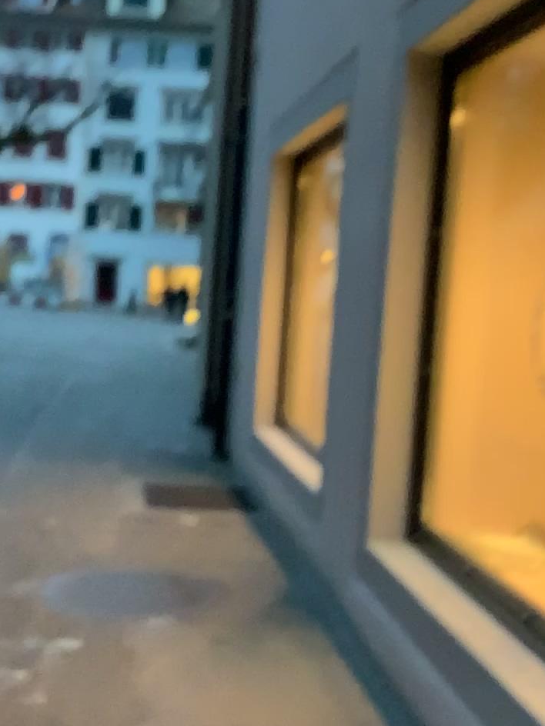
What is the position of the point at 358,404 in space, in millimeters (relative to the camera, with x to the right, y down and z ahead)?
(306, 149, 4463)

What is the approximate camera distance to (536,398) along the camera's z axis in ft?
14.1

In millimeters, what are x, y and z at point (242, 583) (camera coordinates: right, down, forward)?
(-115, 854, 4798)

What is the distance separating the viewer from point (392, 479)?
172 inches

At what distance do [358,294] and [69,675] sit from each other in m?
1.70

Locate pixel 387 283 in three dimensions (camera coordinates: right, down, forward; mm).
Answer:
(398, -277, 4338)

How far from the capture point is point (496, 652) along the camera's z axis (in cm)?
307

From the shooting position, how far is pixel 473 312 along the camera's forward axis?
4341 millimetres

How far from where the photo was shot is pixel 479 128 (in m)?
4.31

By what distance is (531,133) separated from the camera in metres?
4.25

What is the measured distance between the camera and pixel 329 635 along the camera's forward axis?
441 centimetres

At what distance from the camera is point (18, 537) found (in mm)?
4927

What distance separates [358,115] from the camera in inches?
183
